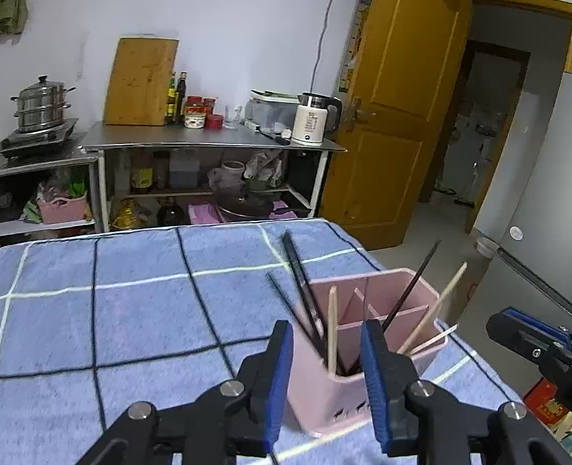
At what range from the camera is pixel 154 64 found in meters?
1.247

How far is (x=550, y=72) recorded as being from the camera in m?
1.719

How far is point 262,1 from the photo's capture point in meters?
1.323

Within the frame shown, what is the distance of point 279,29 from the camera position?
1.443 meters

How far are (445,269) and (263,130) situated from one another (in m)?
1.608

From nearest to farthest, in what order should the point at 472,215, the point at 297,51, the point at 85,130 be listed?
the point at 85,130 → the point at 297,51 → the point at 472,215

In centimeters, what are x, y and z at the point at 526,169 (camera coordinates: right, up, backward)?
(215.6, 61.7, -217.4)

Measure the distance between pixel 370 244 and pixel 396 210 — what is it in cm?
30.0

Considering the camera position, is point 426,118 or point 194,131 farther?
point 426,118

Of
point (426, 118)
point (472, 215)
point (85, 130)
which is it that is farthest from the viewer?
point (472, 215)

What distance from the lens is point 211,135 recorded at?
4.315 feet

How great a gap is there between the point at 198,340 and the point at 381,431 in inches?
13.46

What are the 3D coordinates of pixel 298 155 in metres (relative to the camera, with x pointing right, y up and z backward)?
(0.066, 0.443, -1.769)

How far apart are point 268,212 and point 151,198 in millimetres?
633

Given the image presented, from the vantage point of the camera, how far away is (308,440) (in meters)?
0.271

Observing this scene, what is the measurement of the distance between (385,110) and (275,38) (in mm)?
733

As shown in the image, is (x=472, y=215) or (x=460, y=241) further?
(x=472, y=215)

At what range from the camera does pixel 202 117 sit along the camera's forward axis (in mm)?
1389

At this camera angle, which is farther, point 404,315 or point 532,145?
point 532,145

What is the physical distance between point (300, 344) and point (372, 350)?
0.205m

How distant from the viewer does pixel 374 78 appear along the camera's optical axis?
4.698 feet

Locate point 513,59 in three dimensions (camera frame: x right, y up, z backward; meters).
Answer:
(2.153, 1.774, -2.105)

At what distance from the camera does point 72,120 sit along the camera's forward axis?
3.678 ft
